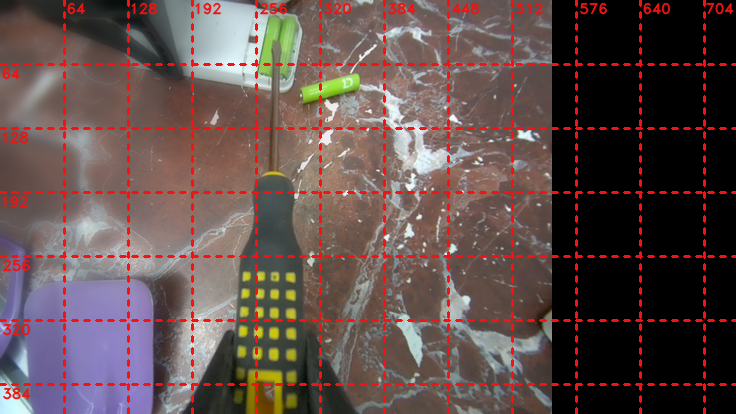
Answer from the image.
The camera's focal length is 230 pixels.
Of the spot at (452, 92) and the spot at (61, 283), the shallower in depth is the spot at (61, 283).
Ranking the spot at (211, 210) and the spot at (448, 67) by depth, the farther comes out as the spot at (448, 67).
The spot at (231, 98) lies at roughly 7.0 in from the camera.
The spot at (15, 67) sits 7.1 in from the camera.
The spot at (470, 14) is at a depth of 7.7 in.
